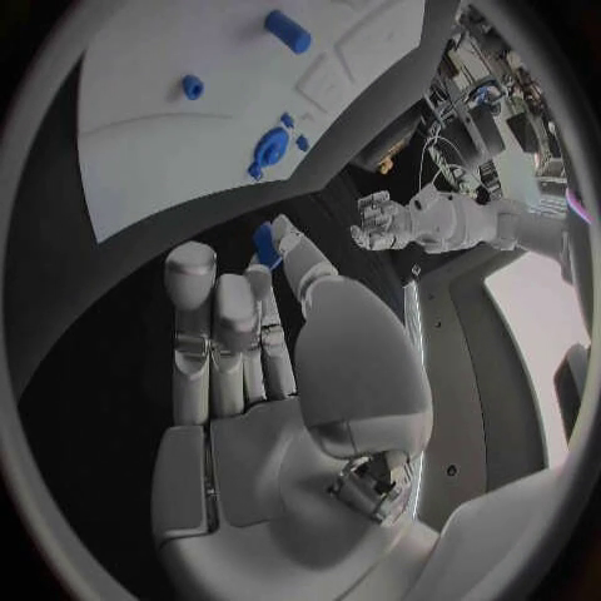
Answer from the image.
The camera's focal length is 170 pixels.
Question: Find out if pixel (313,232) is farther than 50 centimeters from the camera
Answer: yes

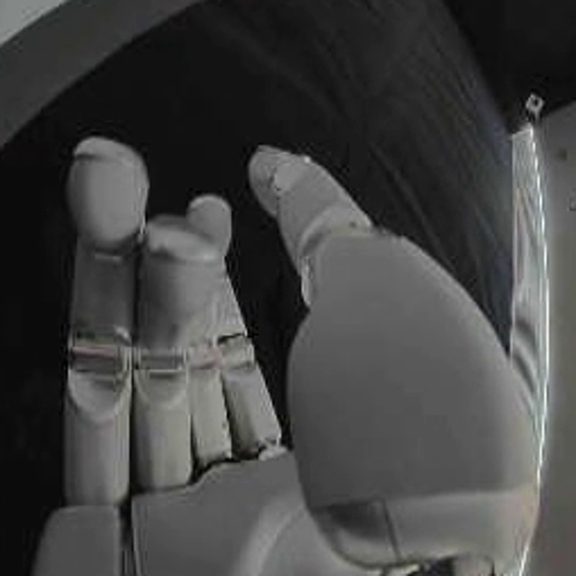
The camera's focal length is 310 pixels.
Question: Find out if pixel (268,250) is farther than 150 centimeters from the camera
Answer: no

